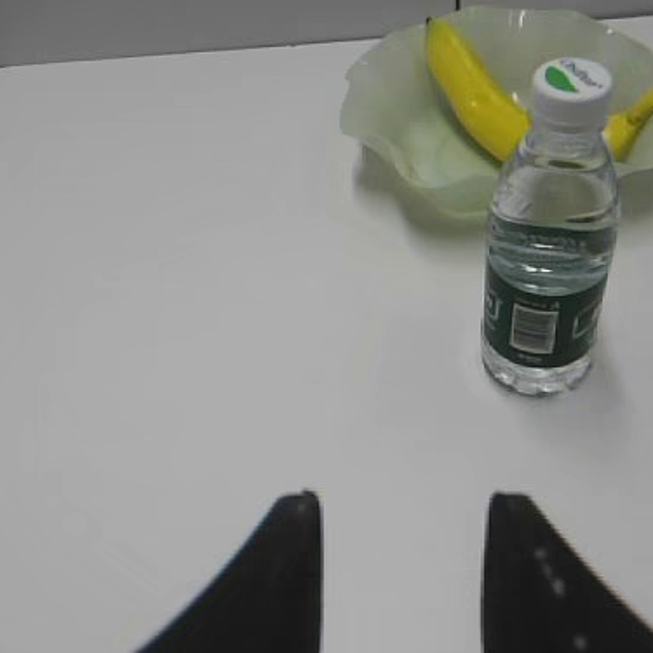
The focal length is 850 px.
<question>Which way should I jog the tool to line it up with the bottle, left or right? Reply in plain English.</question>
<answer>Right, I think.</answer>
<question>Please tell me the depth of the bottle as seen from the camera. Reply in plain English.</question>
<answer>Looks like 36.1 cm.</answer>
